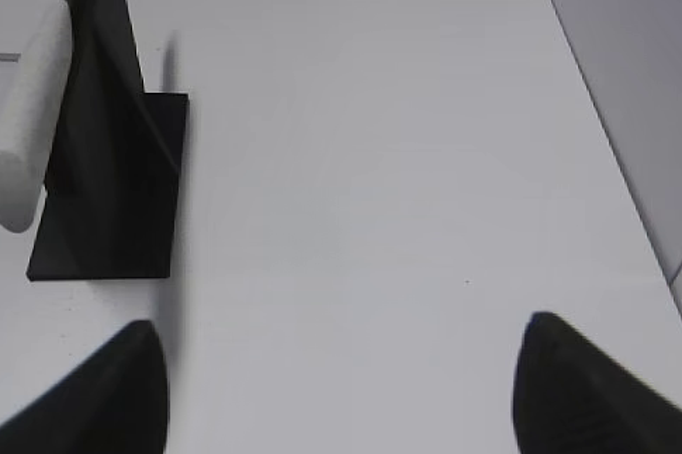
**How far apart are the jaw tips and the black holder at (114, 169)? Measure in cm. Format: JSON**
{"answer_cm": 30.4}

